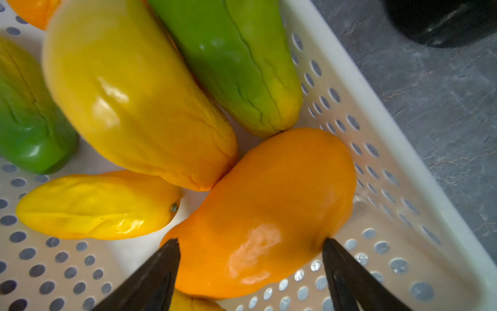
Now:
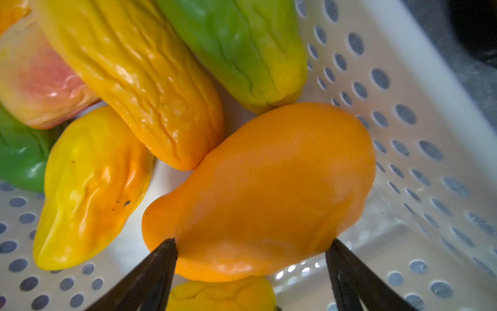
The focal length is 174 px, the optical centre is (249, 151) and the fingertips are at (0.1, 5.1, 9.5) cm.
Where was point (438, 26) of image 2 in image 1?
[377, 13]
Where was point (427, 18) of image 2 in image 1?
[368, 8]
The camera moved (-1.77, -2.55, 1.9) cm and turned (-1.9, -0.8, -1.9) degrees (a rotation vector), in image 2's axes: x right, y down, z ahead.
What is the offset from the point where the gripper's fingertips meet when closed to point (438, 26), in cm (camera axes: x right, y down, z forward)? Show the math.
Match in image 1: (377, 13)
Lens distortion: small
Without the rotation = (377, 13) rotated by (1.9, 0.8, 1.9) degrees = (389, 6)
Parallax in x = 389 - 438 = -49 px
Pixels from centre = 389 - 249 = 140 px
Depth = (focal length × move right - pixels from centre × move ahead) / parallax = (174 × (-1.77) - 140 × 1.9) / (-49) = (-307.98 - 266) / (-49) = -573.98 / (-49) = 11.7 cm
Right of the camera ≈ 12.8 cm
Down from the camera ≈ -7.9 cm
From the fingertips = (right, down, depth) - fingertips = (12.8, -7.9, 11.7) - (0.1, 5.1, 9.5) = (12.7, -13.0, 2.2) cm
Between the fingers? no
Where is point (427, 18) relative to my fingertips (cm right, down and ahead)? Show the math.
Match in image 1: (368, 8)
Lens distortion: small
Without the rotation = (368, 8) rotated by (1.9, 0.8, 1.9) degrees = (380, 1)
Parallax in x = 380 - 427 = -47 px
Pixels from centre = 380 - 249 = 131 px
Depth = (focal length × move right - pixels from centre × move ahead) / parallax = (174 × (-1.77) - 131 × 1.9) / (-47) = (-307.98 - 248.9) / (-47) = -556.88 / (-47) = 11.8 cm
Right of the camera ≈ 12.2 cm
Down from the camera ≈ -8.4 cm
From the fingertips = (right, down, depth) - fingertips = (12.2, -8.4, 11.8) - (0.1, 5.1, 9.5) = (12.1, -13.5, 2.3) cm
Between the fingers? no
